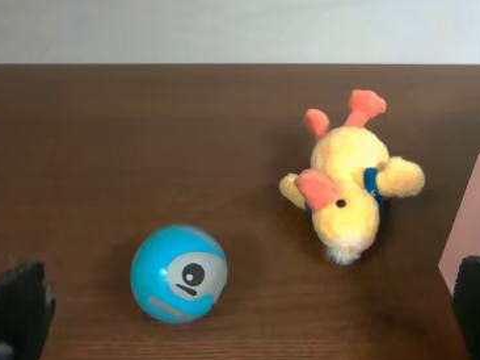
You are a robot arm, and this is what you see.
Input: Suppose a bug flipped the camera feed horizontally. Would the blue ball then show up to the left or right of the yellow plush duck?
Output: Right.
Input: From the camera's view, which of the two is not the leftmost: the blue ball or the yellow plush duck?
Output: The yellow plush duck.
Input: Which is nearer to bumping into the bottom border of the picture: the blue ball or the yellow plush duck?
Output: The blue ball.
